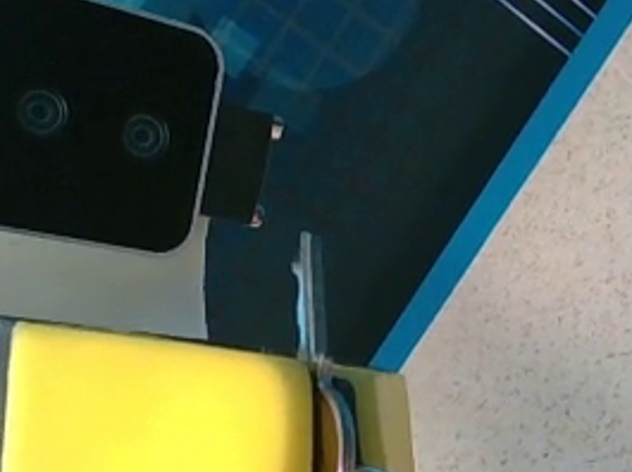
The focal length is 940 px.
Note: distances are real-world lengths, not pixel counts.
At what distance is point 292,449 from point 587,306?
0.48 meters

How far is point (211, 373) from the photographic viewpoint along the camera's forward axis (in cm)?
9.0

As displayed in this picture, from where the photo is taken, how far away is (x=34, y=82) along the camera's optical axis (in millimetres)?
164

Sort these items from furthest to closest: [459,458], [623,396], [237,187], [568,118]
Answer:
1. [568,118]
2. [459,458]
3. [623,396]
4. [237,187]

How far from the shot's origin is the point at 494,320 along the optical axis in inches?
24.47

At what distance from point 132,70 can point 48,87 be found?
1.5 centimetres

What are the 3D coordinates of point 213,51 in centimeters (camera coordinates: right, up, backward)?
(-1.9, 3.3, -17.6)

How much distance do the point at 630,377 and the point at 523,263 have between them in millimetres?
172

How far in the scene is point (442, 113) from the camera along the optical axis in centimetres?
76.3

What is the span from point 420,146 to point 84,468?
27.10 inches

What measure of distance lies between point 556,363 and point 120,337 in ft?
1.54

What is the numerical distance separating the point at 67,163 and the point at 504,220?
1.831ft

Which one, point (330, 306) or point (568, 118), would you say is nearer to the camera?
point (568, 118)

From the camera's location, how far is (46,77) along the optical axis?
0.16 metres

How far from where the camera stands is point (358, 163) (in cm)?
75.6

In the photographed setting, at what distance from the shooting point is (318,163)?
0.75m

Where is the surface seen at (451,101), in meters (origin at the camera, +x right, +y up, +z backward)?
(0.110, 0.107, -0.763)

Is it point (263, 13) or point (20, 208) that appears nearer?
point (20, 208)

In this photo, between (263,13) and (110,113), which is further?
(263,13)

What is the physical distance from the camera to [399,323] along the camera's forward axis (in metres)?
0.78

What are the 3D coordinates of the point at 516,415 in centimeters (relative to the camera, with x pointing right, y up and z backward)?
(11.8, -10.6, -53.8)

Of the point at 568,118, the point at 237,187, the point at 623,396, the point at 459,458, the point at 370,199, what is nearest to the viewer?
the point at 237,187

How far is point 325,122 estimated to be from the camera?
74.5cm
